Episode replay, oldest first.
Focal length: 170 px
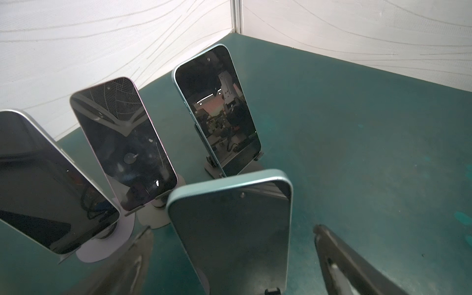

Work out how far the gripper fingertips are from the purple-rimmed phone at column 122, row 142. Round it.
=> 17 cm
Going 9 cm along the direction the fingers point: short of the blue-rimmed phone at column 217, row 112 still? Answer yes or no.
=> Yes
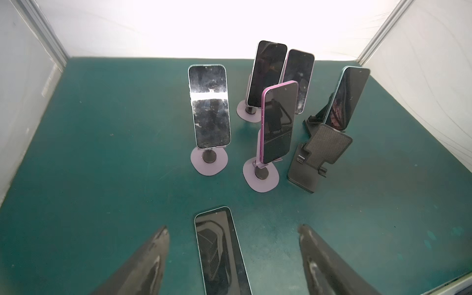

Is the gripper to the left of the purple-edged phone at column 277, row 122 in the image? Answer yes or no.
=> Yes
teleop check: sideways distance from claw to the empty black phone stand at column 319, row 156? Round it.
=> Right: 19 cm
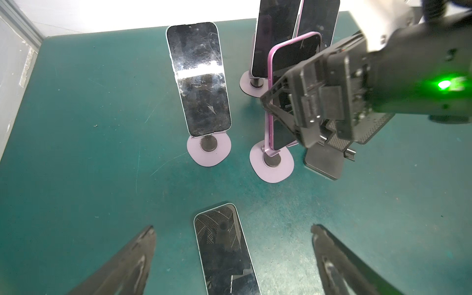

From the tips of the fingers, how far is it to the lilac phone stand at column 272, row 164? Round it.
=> 23 cm
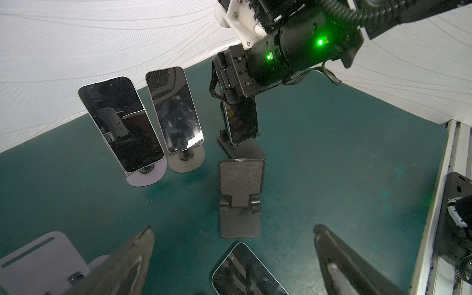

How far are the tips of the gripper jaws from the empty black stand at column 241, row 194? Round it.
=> 17 cm
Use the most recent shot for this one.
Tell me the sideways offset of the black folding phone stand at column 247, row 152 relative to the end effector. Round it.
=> Right: 4 cm
